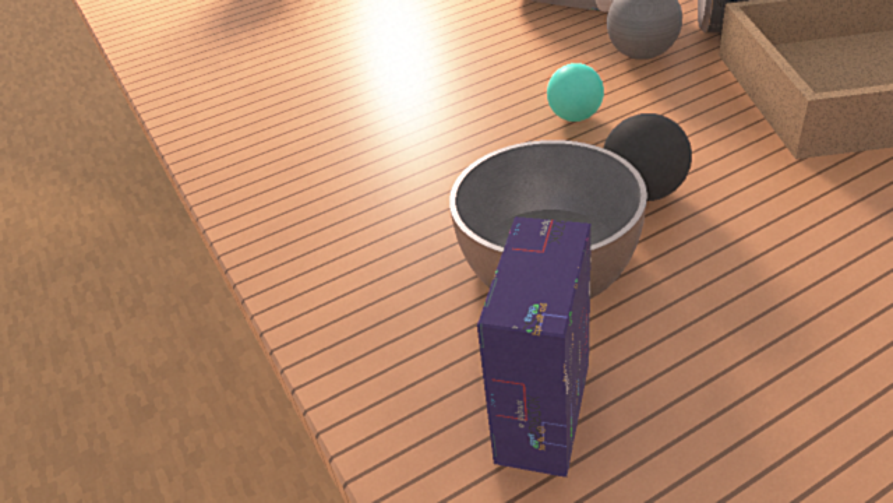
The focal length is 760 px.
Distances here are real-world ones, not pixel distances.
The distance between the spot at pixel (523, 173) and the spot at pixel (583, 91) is 9.7 centimetres.
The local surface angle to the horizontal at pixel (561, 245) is 0 degrees.
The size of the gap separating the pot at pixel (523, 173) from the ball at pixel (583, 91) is 8.2 centimetres.
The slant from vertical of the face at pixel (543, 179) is 13 degrees.
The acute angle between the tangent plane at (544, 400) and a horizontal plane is 90 degrees.
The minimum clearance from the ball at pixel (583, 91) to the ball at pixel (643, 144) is 5.5 centimetres.
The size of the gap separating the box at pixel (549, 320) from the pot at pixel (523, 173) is 2.4 centimetres.
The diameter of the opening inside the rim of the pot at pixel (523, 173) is 9.8 centimetres.
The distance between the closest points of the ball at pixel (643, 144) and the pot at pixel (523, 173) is 0.6 centimetres.
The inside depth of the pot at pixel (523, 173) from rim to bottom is 4.2 centimetres.
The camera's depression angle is 40 degrees.
